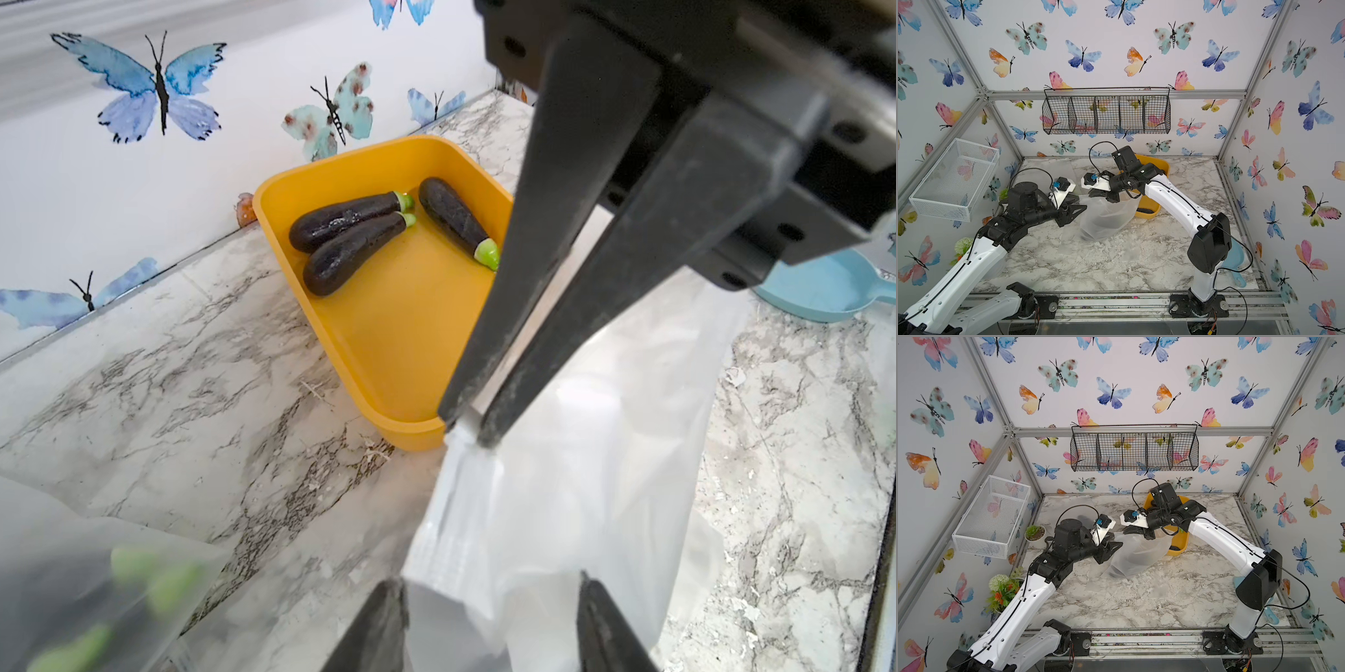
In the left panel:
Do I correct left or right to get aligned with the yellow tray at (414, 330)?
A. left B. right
A. left
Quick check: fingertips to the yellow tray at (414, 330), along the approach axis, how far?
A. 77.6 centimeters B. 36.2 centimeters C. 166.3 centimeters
B. 36.2 centimeters
